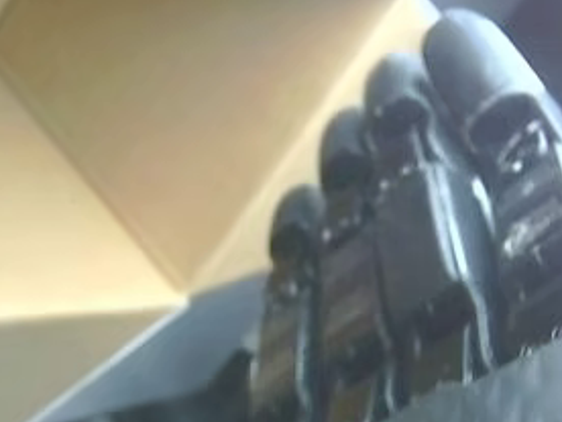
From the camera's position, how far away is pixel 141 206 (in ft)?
0.932

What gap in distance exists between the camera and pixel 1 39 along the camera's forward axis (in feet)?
1.116

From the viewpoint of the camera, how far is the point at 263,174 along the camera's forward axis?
0.253 metres

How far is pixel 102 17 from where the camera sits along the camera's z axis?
1.006ft

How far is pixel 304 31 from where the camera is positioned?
0.249 metres

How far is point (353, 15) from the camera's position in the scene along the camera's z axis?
238 mm

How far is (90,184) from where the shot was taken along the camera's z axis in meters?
0.301

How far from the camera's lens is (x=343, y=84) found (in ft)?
0.788

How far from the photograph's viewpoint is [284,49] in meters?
0.254
